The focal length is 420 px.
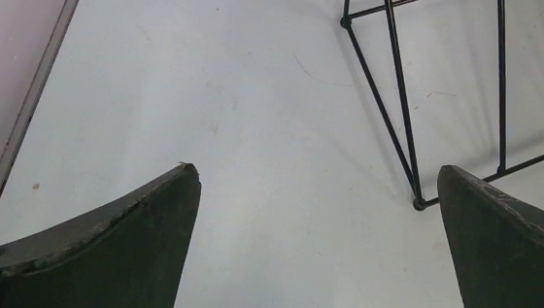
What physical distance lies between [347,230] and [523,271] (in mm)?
285

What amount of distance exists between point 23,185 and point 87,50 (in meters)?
0.14

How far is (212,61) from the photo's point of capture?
0.41 metres

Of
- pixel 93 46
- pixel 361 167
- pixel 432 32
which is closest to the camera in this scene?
pixel 361 167

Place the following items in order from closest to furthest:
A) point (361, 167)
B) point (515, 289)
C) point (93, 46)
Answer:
point (515, 289), point (361, 167), point (93, 46)

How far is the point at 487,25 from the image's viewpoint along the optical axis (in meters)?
0.40

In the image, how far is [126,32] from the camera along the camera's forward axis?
1.410 feet

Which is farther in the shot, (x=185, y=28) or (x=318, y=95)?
(x=185, y=28)

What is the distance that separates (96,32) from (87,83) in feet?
0.18

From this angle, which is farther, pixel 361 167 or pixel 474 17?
pixel 474 17

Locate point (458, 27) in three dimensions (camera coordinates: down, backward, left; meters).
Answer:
(-0.129, -0.401, -0.191)

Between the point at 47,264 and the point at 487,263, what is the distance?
0.10m

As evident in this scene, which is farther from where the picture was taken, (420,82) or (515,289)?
(420,82)

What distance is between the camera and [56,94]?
0.42 metres

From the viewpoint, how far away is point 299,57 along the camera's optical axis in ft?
1.34

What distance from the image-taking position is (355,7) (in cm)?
41.6

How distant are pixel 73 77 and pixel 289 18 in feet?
0.72

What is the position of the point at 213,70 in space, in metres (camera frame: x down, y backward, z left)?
(-0.082, -0.412, 0.056)

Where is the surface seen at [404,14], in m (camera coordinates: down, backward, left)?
(-0.145, -0.410, -0.137)

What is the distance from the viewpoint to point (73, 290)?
0.08m

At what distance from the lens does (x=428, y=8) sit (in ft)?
1.34

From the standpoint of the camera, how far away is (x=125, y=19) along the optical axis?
0.43 m

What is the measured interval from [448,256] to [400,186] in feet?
0.23
